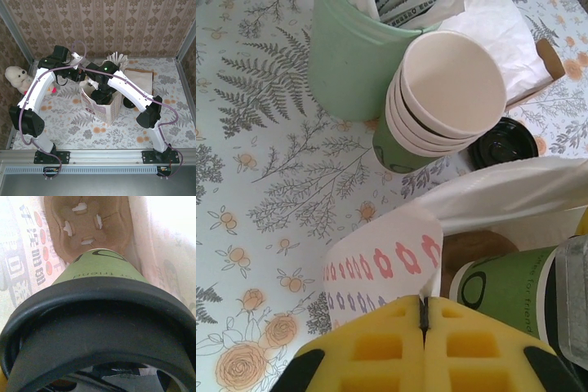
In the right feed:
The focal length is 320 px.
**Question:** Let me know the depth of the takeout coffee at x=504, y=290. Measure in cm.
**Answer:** 18.5 centimeters.

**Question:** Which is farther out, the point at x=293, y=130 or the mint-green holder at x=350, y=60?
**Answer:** The point at x=293, y=130.

